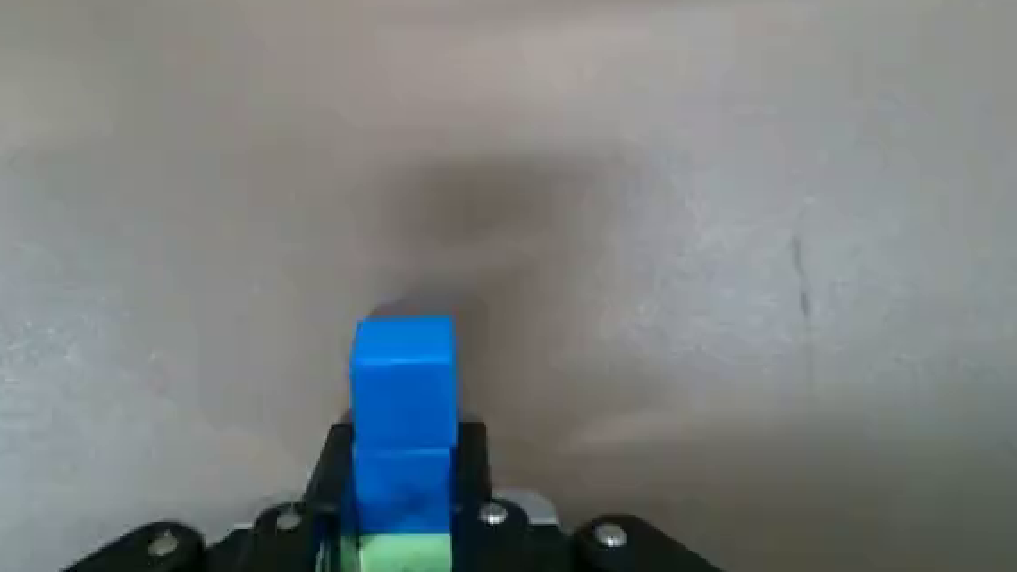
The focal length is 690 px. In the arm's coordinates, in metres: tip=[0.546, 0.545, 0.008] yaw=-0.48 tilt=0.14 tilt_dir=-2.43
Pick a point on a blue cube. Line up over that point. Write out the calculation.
Blue cube: at (403, 360)
Going straight down, the gripper lands at: (413, 452)
Gap right in the picture ≈ 0.001 m
Gap up in the picture ≈ 0.033 m
Picture right, in the arm's axes = (cos(yaw), sin(yaw)) = (cos(-0.48), sin(-0.48)) = (0.887, -0.462)
Picture up, in the arm's axes = (-sin(yaw), cos(yaw)) = (0.462, 0.887)
Move = gap right * picture right + gap up * picture up = 0.001 * (0.887, -0.462) + 0.033 * (0.462, 0.887) = (0.016, 0.029) m
Target = tip + move = (0.546, 0.545) + (0.016, 0.029) = (0.562, 0.574) m
Length of the move = sqrt(0.016^2 + 0.029^2) = 0.033 m
Lined up before the move (within 0.02 m)? 0.033 >= 0.02, so no
